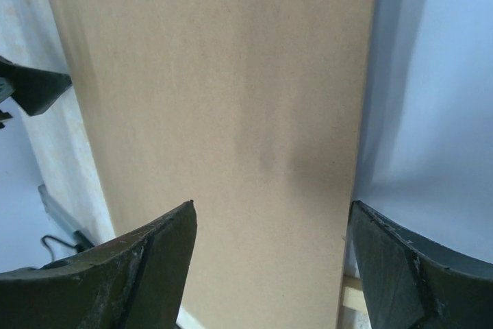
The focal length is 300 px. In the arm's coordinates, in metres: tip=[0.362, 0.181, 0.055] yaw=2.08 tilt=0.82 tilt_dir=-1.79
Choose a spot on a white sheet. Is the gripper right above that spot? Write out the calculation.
White sheet: at (470, 123)
Spot straight below the gripper: (313, 183)
Offset right in the image ≈ 0.072 m
Offset up in the image ≈ 0.048 m
Image right, in the arm's axes = (cos(yaw), sin(yaw)) = (cos(2.08), sin(2.08)) = (-0.487, 0.873)
Image up, in the arm's axes = (-sin(yaw), cos(yaw)) = (-0.873, -0.487)
Move = offset right × image right + offset up × image up = 0.072 × (-0.487, 0.873) + 0.048 × (-0.873, -0.487) = (-0.077, 0.039) m
New position = tip + move = (0.362, 0.181) + (-0.077, 0.039) = (0.285, 0.220) m
Length of the move = √((-0.077)² + 0.039²) = 0.086 m
Lined up (within 0.02 m)? 0.086 ≥ 0.02, so no
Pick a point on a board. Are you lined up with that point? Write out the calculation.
Board: at (224, 123)
Spot straight below the gripper: (313, 183)
Offset right in the image ≈ -0.076 m
Offset up in the image ≈ 0.026 m
Image right, in the arm's axes = (cos(yaw), sin(yaw)) = (cos(2.08), sin(2.08)) = (-0.487, 0.873)
Image up, in the arm's axes = (-sin(yaw), cos(yaw)) = (-0.873, -0.487)
Move = offset right × image right + offset up × image up = -0.076 × (-0.487, 0.873) + 0.026 × (-0.873, -0.487) = (0.014, -0.079) m
New position = tip + move = (0.362, 0.181) + (0.014, -0.079) = (0.376, 0.102) m
Length of the move = √(0.014² + (-0.079)²) = 0.080 m
Lined up (within 0.02 m)? 0.080 ≥ 0.02, so no
